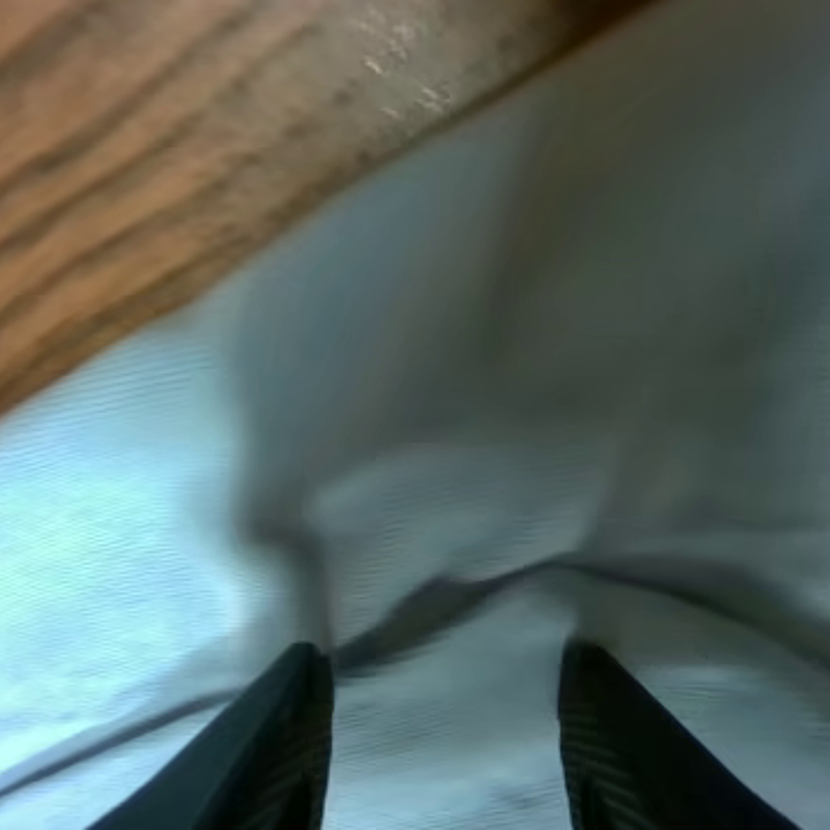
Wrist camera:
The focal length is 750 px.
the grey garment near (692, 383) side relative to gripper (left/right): right
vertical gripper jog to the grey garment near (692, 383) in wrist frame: up: 3.8 cm
